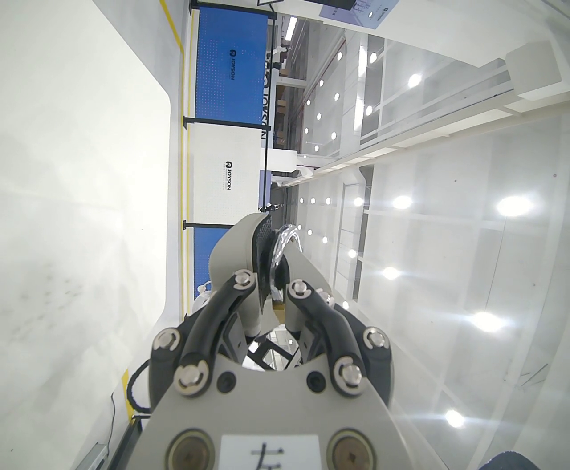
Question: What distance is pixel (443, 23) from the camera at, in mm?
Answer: 2389 mm

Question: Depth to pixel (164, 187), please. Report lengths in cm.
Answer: 55.5 cm

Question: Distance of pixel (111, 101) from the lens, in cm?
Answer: 30.0 cm

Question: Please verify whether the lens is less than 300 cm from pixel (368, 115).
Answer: no

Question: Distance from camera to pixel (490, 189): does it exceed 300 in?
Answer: no

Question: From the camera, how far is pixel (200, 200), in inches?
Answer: 122.4 in

